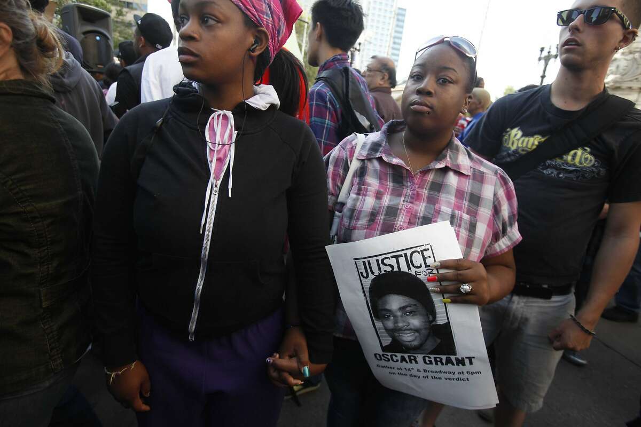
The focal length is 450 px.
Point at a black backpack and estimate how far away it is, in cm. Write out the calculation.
Pixel: (350, 102)
Edges: (333, 68), (365, 132)
Span in the image = √((365 − 333)² + (132 − 68)²) = 72 px
Actual span ≈ 25.5 cm
Depth = focal length × actual span ÷ span in the image = 450 × 25.5 ÷ 72 = 159.4 cm
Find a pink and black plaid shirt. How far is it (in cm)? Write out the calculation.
Pixel: (423, 199)
Edges: (329, 188), (515, 208)
Span in the image = √((515 − 329)² + (208 − 188)²) = 187 px
Actual span ≈ 39.7 cm
Depth = focal length × actual span ÷ span in the image = 450 × 39.7 ÷ 187 = 95.5 cm
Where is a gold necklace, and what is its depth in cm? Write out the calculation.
Pixel: (406, 154)
Edges: (403, 131), (412, 174)
Span in the image = √((412 − 403)² + (174 − 131)²) = 44 px
Actual span ≈ 9.7 cm
Depth = focal length × actual span ÷ span in the image = 450 × 9.7 ÷ 44 = 99.2 cm
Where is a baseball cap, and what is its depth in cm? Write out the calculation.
Pixel: (154, 29)
Edges: (134, 15), (170, 44)
Span in the image = √((170 − 134)² + (44 − 15)²) = 46 px
Actual span ≈ 21.2 cm
Depth = focal length × actual span ÷ span in the image = 450 × 21.2 ÷ 46 = 207.4 cm
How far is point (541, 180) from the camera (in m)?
1.168
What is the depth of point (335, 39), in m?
1.700
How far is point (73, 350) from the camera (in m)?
0.865
